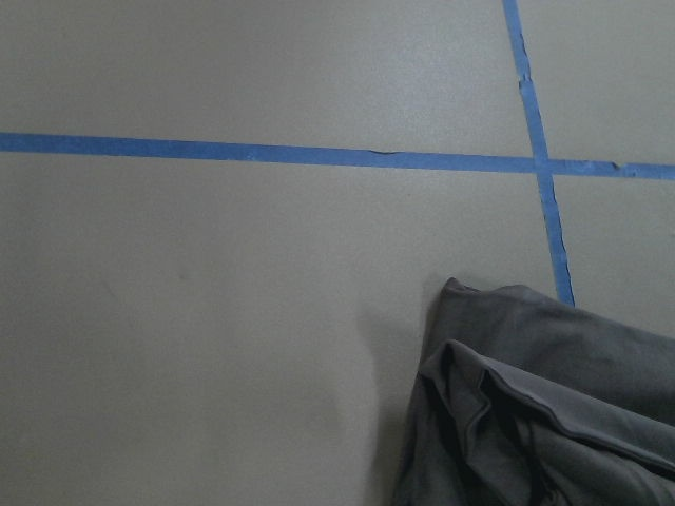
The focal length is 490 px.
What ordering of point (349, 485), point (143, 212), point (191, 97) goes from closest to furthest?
point (349, 485), point (143, 212), point (191, 97)

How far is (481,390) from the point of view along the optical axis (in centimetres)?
21.9

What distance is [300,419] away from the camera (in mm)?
225

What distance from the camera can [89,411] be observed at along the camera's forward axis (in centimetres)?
21.1

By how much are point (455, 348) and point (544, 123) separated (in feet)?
0.52

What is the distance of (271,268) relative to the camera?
243 mm

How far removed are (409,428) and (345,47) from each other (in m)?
0.21

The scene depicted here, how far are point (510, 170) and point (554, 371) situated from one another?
0.373 feet

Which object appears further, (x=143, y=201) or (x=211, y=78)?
(x=211, y=78)

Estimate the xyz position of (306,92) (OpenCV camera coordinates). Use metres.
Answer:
(-0.018, -0.092, 0.276)

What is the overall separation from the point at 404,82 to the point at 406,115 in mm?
22

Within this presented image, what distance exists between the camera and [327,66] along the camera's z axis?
283mm

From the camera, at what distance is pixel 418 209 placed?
10.45 inches

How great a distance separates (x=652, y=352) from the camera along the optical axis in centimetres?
26.3

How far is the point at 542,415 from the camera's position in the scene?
0.704 feet

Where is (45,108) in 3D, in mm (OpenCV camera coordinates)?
(-148, -75, 247)

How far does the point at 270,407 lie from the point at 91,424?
0.08m

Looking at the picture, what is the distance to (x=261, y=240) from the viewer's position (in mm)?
246

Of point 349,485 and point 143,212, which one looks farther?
point 143,212

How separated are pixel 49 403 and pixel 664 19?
0.44 m

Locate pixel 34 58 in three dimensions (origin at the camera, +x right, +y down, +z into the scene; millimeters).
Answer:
(-158, -103, 254)

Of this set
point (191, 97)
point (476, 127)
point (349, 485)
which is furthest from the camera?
point (476, 127)

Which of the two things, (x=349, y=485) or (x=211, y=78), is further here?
(x=211, y=78)
